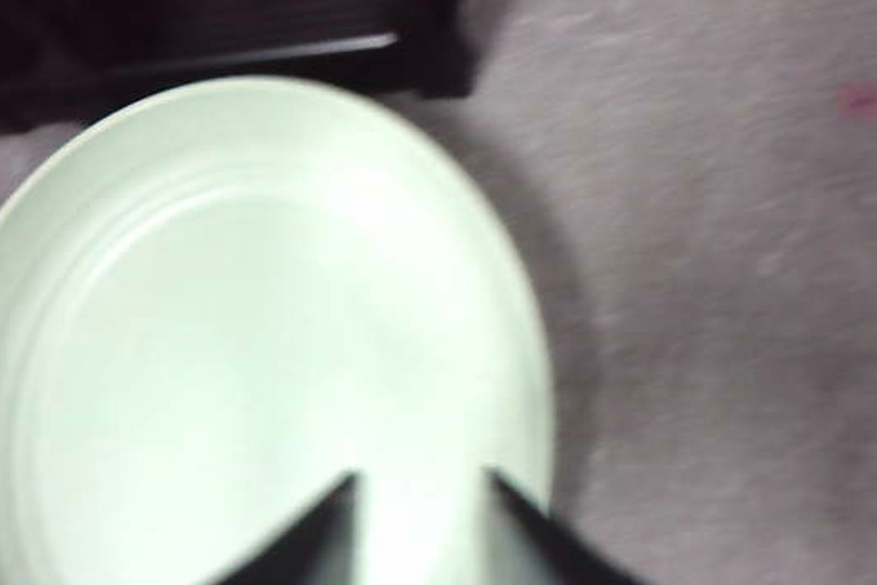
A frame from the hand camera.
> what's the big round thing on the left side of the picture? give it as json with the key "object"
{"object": "plate"}
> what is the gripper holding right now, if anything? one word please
nothing
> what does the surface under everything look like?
it's a plain greyish surface that looks a bit like fabric or carpet.
> Please check if the fingers are aligned to the green plate located at column 229, row 347 within 5 centimeters.
No
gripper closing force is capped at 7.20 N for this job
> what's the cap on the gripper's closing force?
7.20 N
